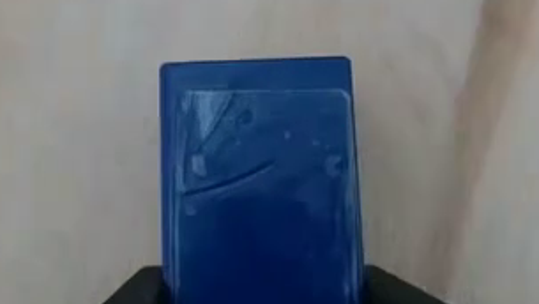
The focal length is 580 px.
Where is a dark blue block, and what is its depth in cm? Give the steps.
Pixel: (260, 204)
Opposite edges: (162, 242), (358, 236)
Apparent span = sqrt((358 - 162)**2 + (242 - 236)**2) = 196 px
Actual span ~ 3.1 cm
Depth = focal length * actual span / apparent span = 580 * 3.1 / 196 = 9.2 cm
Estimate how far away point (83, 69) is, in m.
0.123
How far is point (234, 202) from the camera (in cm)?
9.3
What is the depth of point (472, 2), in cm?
12.2
